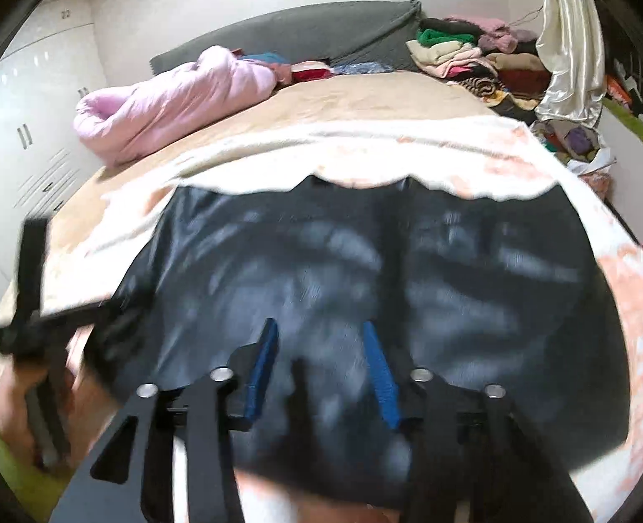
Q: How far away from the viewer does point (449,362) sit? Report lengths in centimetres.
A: Around 12.1 centimeters
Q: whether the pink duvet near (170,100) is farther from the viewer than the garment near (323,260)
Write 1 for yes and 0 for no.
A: 1
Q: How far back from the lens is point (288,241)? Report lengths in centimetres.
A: Around 21.3 centimeters
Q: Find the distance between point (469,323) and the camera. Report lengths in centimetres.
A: Around 13.8 centimeters
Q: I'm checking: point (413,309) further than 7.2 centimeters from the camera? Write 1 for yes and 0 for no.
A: 1
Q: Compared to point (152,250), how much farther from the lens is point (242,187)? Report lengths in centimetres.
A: Around 13.6 centimeters
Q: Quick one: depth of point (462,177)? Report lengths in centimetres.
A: Around 30.3 centimeters
